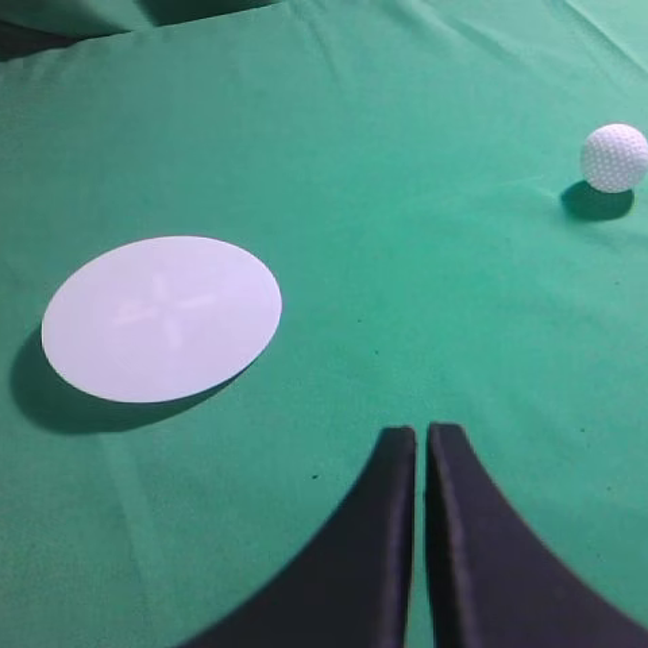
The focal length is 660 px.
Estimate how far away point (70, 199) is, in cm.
45.1
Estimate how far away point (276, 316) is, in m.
0.355
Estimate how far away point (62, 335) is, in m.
0.341
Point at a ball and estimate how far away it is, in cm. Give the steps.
Location: (617, 154)
Edges: (615, 124), (615, 192)
Apparent size = 192 - 124 = 68 px
Actual size ~ 3.9 cm
Distance from the camera = focal length * actual size / apparent size = 660 * 3.9 / 68 = 37.9 cm
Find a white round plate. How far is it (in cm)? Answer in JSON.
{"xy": [158, 320], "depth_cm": 35.2}
